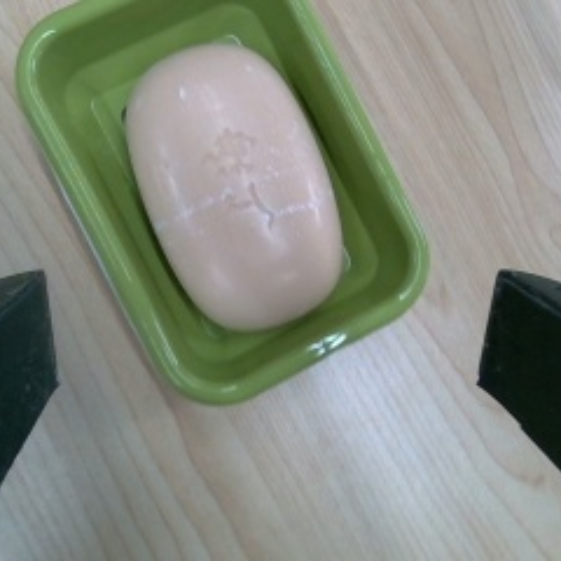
**Left or right: which way does the green dish seen at [94, 45] travel to reach the soap in this shot?**
right

**Would a 1.1 inches gap between the fingers be too small for the soap? (Y/N)**
Y

**To bring the soap over to the green dish seen at [94, 45], does the robot need to move it down or up in the image?**
up

